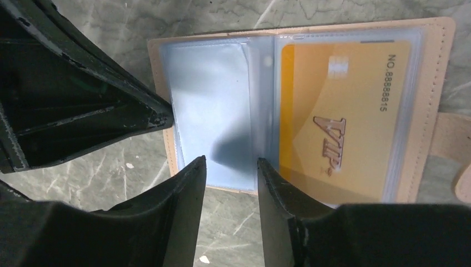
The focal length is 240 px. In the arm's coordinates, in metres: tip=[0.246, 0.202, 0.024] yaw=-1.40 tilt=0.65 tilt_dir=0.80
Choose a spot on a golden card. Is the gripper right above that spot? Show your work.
Golden card: at (344, 77)
Going straight down, the gripper lands at: (238, 154)
Offset right in the picture ≈ 0.058 m
Offset up in the picture ≈ 0.053 m
Picture right, in the arm's axes = (cos(yaw), sin(yaw)) = (cos(-1.40), sin(-1.40)) = (0.170, -0.985)
Picture up, in the arm's axes = (-sin(yaw), cos(yaw)) = (0.985, 0.170)
Move = offset right · picture right + offset up · picture up = 0.058 · (0.170, -0.985) + 0.053 · (0.985, 0.170) = (0.062, -0.048) m
Goal = tip + move = (0.246, 0.202) + (0.062, -0.048) = (0.308, 0.154) m
Length of the move = √(0.062² + (-0.048)²) = 0.078 m
Lined up (within 0.02 m)? 0.078 ≥ 0.02, so no
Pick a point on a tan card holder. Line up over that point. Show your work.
Tan card holder: at (449, 144)
Going straight down, the gripper lands at: (238, 154)
Offset right in the picture ≈ 0.109 m
Offset up in the picture ≈ 0.024 m
Picture right, in the arm's axes = (cos(yaw), sin(yaw)) = (cos(-1.40), sin(-1.40)) = (0.170, -0.985)
Picture up, in the arm's axes = (-sin(yaw), cos(yaw)) = (0.985, 0.170)
Move = offset right · picture right + offset up · picture up = 0.109 · (0.170, -0.985) + 0.024 · (0.985, 0.170) = (0.042, -0.103) m
Goal = tip + move = (0.246, 0.202) + (0.042, -0.103) = (0.288, 0.099) m
Length of the move = √(0.042² + (-0.103)²) = 0.111 m
Lined up already (within 0.02 m)? 0.111 ≥ 0.02, so no
